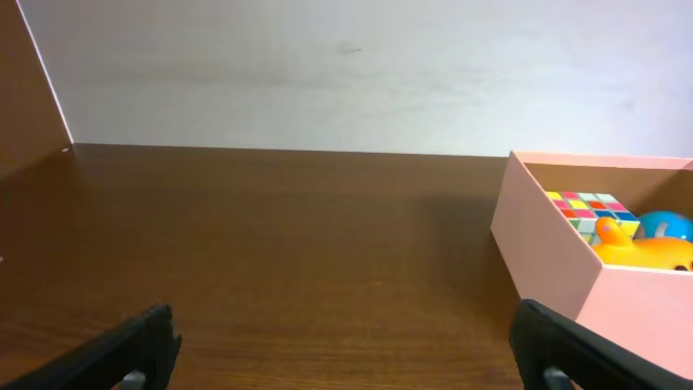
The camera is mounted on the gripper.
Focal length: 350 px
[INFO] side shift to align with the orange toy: Right: 264 mm
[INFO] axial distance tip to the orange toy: 168 mm
